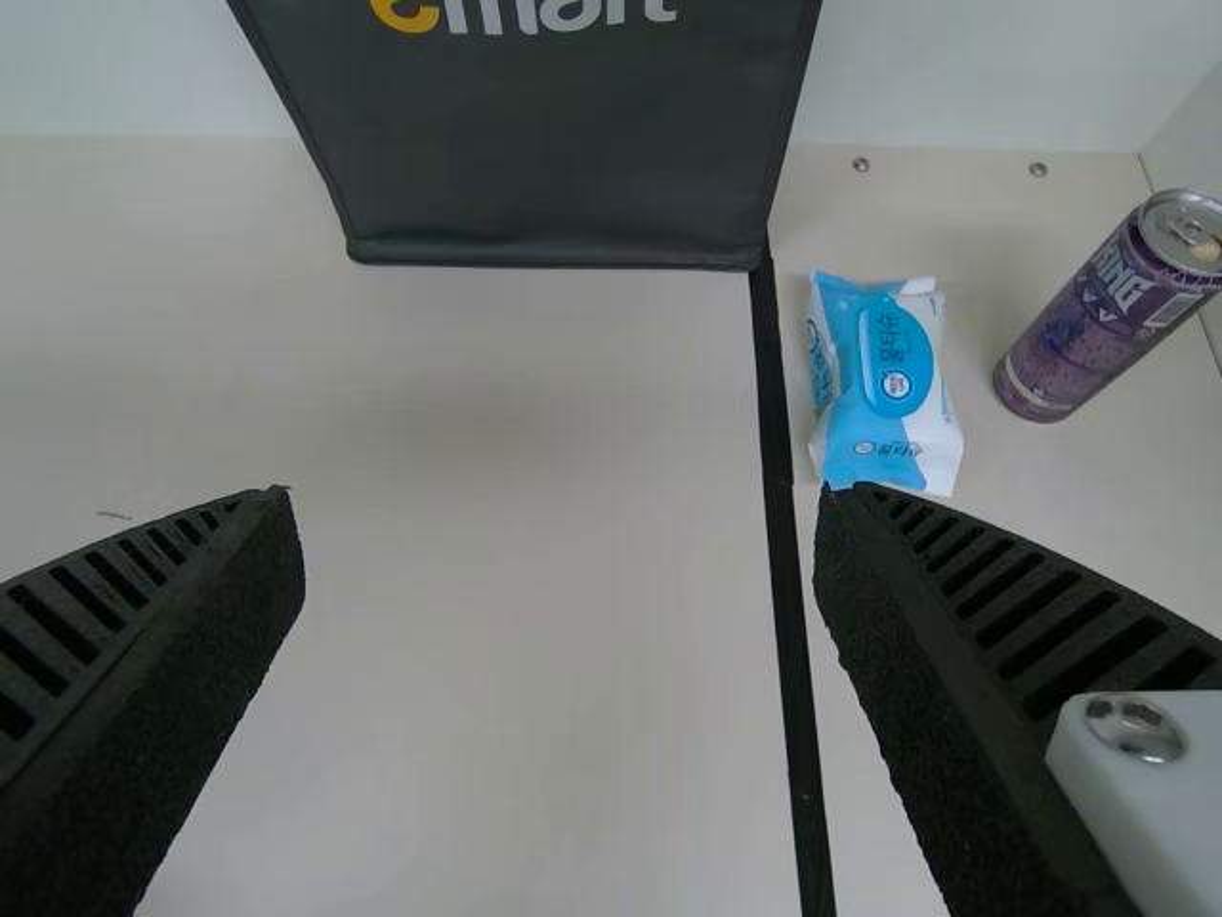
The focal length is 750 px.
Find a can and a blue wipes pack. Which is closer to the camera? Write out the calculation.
Can: pixel (1156, 268), depth ≈ 36.2 cm
Blue wipes pack: pixel (888, 428), depth ≈ 43.7 cm
Comparison: 36.2 < 43.7
Closer: can
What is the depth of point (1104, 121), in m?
0.577
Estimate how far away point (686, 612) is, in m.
0.438
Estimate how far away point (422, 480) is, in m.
0.469
